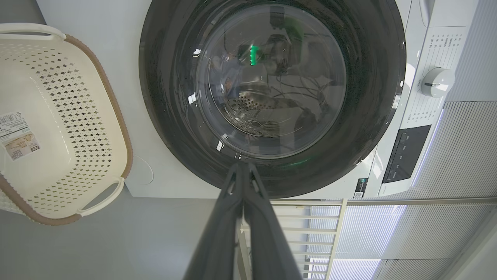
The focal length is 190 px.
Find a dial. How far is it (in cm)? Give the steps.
Location: (437, 81)
Opposite edges: (434, 97), (441, 67)
Span in pixels = √((441 - 434)² + (97 - 67)²) = 31 px
True span ≈ 4.8 cm
Depth = focal length · true span / span in pixels = 190 · 4.8 / 31 = 29.4 cm
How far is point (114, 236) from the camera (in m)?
0.496
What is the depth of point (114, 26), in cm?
32.0
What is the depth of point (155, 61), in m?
0.311
